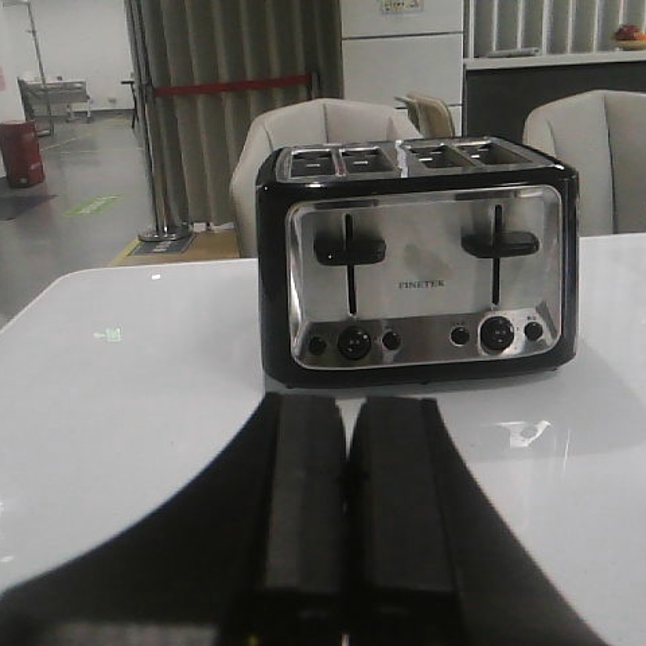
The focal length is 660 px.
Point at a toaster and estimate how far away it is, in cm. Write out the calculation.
Location: (417, 259)
Opposite edges: (259, 267), (576, 256)
Apparent span = √((576 - 259)² + (267 - 256)²) = 317 px
Real span ≈ 24.8 cm
Distance from the camera = focal length · real span / apparent span = 660 · 24.8 / 317 = 51.6 cm
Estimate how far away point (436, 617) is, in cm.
6.8
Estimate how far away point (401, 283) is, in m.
0.521
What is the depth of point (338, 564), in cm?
7.7
